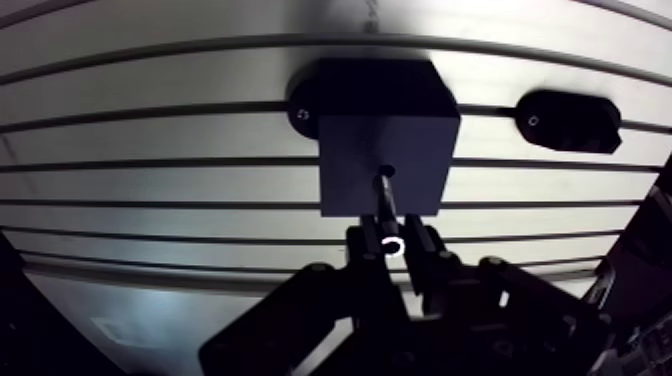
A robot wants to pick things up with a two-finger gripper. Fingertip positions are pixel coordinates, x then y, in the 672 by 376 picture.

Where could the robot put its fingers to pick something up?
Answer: [[545, 156], [558, 83]]

